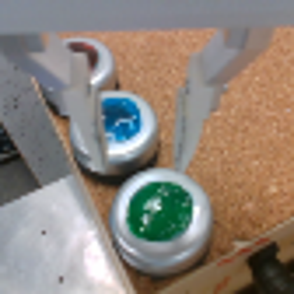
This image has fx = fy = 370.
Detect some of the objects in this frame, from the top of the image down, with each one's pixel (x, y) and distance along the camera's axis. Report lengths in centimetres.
1. silver blue button: [120, 120], 26.7 cm
2. black plastic part: [271, 278], 30.5 cm

